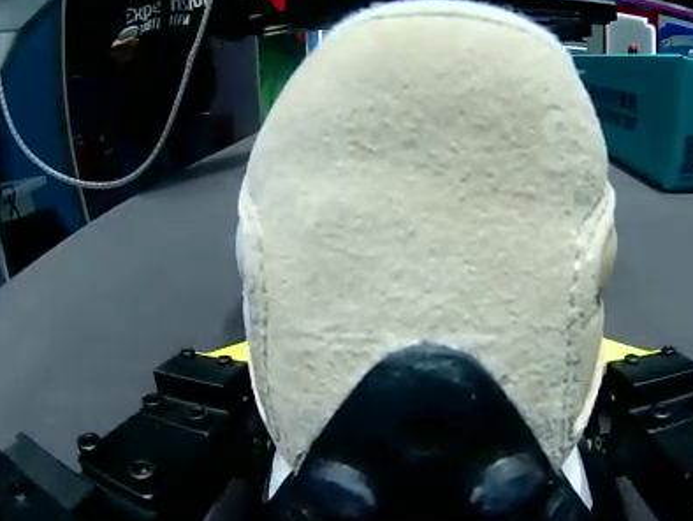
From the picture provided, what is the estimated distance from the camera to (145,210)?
0.361 metres

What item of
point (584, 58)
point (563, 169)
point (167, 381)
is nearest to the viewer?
point (563, 169)

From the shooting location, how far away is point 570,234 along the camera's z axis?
0.177ft

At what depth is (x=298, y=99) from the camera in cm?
6.1

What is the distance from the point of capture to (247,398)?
0.277 ft

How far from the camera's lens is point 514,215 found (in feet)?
0.178

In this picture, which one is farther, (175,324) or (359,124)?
(175,324)

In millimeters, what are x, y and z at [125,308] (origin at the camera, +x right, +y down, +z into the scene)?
(-138, 34, 201)

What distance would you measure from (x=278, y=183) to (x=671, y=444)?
0.084 meters

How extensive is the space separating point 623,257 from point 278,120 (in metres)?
0.223

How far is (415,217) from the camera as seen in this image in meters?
0.057

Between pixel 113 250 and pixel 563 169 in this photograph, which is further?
pixel 113 250

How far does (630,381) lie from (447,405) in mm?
45

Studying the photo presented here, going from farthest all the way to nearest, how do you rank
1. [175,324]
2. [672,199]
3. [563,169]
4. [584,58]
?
[584,58]
[672,199]
[175,324]
[563,169]

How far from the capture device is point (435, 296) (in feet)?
0.185

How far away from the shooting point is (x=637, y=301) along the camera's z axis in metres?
0.148

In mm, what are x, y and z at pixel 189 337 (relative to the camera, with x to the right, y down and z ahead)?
(-81, 41, 176)

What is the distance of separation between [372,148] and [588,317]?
48mm

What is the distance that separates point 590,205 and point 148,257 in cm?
28.4

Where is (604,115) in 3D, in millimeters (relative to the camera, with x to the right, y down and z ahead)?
(336, -186, 378)

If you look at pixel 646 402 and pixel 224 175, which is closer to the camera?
pixel 646 402

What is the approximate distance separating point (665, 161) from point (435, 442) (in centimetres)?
37.9

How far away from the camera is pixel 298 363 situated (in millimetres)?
64
